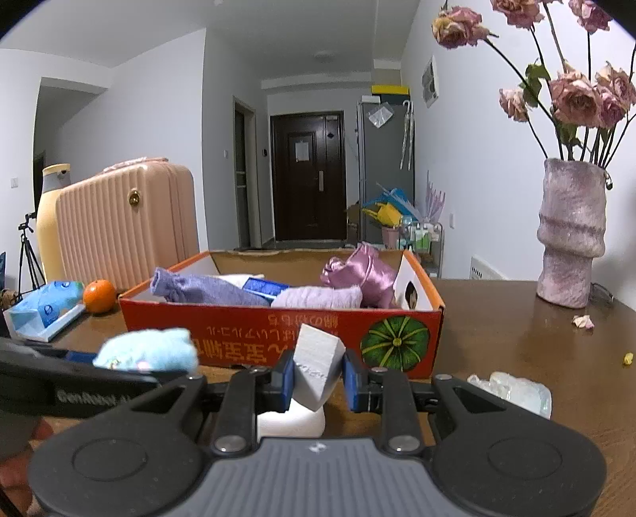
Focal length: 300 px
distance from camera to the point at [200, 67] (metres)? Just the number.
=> 2.118
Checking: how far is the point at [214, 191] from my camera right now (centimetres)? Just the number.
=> 281.2
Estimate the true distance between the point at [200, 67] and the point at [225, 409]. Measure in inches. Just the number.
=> 125.6
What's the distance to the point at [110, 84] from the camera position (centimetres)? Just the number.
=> 217.5
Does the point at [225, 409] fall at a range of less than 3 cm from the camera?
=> No.
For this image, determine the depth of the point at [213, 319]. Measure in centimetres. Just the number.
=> 25.7
